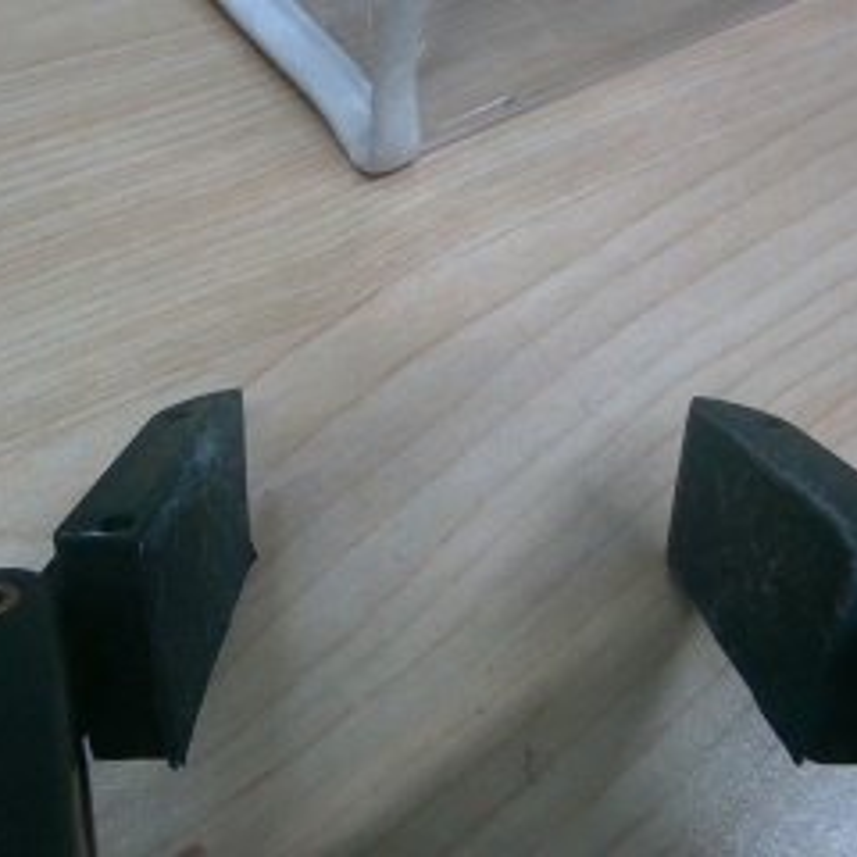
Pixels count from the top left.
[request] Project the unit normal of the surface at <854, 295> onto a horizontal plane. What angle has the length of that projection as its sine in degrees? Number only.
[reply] 0
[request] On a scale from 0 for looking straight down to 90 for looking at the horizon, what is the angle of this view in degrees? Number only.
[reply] 29
